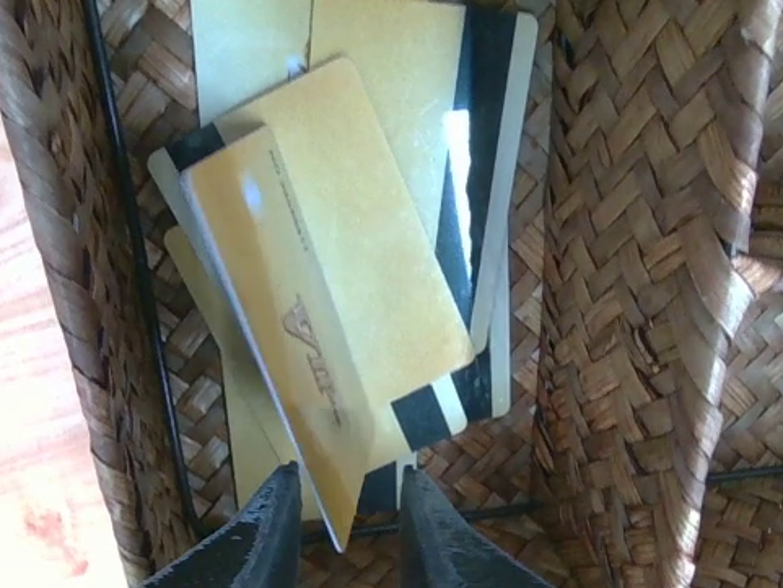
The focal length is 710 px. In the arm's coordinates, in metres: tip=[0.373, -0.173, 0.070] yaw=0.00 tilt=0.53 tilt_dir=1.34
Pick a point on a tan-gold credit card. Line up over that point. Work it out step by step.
Tan-gold credit card: pixel (236, 188)
Going straight down, the gripper lands at: (333, 417)
Offset right in the image ≈ -0.022 m
Offset up in the image ≈ 0.056 m
Image right, in the arm's axes = (cos(yaw), sin(yaw)) = (cos(0.00), sin(0.00)) = (1.000, 0.000)
Image up, in the arm's axes = (-sin(yaw), cos(yaw)) = (0.000, 1.000)
Move = offset right × image right + offset up × image up = -0.022 × (1.000, 0.000) + 0.056 × (0.000, 1.000) = (-0.022, 0.056) m
New position = tip + move = (0.373, -0.173) + (-0.022, 0.056) = (0.351, -0.117) m
Distance to move = √((-0.022)² + 0.056²) = 0.060 m
Already lined up (within 0.02 m)? 0.060 ≥ 0.02, so no
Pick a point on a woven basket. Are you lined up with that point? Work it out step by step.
Woven basket: pixel (687, 341)
Going straight down, the gripper lands at: (333, 417)
Offset right in the image ≈ 0.060 m
Offset up in the image ≈ 0.035 m
Image right, in the arm's axes = (cos(yaw), sin(yaw)) = (cos(0.00), sin(0.00)) = (1.000, 0.000)
Image up, in the arm's axes = (-sin(yaw), cos(yaw)) = (0.000, 1.000)
Move = offset right × image right + offset up × image up = 0.060 × (1.000, 0.000) + 0.035 × (0.000, 1.000) = (0.060, 0.035) m
New position = tip + move = (0.373, -0.173) + (0.060, 0.035) = (0.433, -0.138) m
Distance to move = √(0.060² + 0.035²) = 0.069 m
Lined up (within 0.02 m)? 0.069 ≥ 0.02, so no
